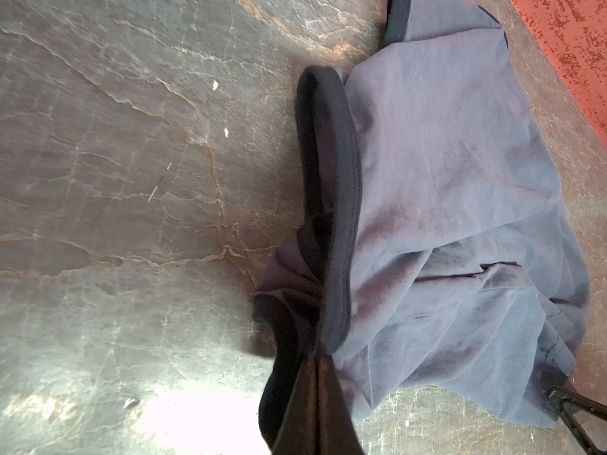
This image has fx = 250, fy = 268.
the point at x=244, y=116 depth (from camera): 0.179m
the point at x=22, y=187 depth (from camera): 0.132m
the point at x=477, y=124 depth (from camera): 0.259m
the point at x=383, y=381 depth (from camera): 0.189m
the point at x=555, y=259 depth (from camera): 0.284m
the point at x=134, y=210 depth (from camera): 0.150m
